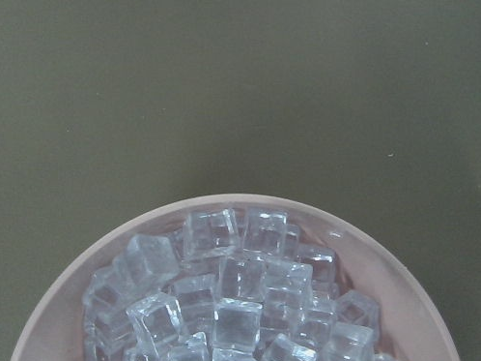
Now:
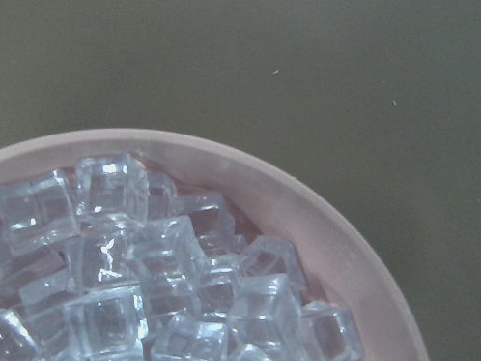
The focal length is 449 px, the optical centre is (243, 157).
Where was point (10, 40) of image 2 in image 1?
[192, 82]
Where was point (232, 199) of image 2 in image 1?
[340, 258]
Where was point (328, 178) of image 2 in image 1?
[412, 253]
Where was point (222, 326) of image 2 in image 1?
[314, 353]
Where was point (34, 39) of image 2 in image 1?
[209, 85]
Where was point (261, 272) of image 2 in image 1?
[351, 320]
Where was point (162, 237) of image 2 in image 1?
[287, 276]
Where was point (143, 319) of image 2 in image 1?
[258, 331]
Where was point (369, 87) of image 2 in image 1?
[466, 187]
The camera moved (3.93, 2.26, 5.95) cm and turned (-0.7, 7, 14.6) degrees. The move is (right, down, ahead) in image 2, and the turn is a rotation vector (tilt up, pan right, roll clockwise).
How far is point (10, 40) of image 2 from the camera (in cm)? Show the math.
Match in image 1: (192, 82)
Lens distortion: small
Without the rotation = (192, 82) rotated by (0.7, -7, -14.6) degrees = (117, 97)
Parallax in x = 117 - 10 = 107 px
Pixels from centre = 117 - 243 = -126 px
Depth = (focal length × move right - pixels from centre × move ahead) / parallax = (449 × 3.93 - (-126) × 5.95) / 107 = (1764.57 - (-749.7)) / 107 = 2514.27 / 107 = 23.5 cm
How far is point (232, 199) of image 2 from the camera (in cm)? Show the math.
Match in image 1: (340, 258)
Lens distortion: small
Without the rotation = (340, 258) rotated by (0.7, -7, -14.6) degrees = (305, 230)
Parallax in x = 305 - 232 = 73 px
Pixels from centre = 305 - 243 = 62 px
Depth = (focal length × move right - pixels from centre × move ahead) / parallax = (449 × 3.93 - 62 × 5.95) / 73 = (1764.57 - 368.9) / 73 = 1395.67 / 73 = 19.1 cm
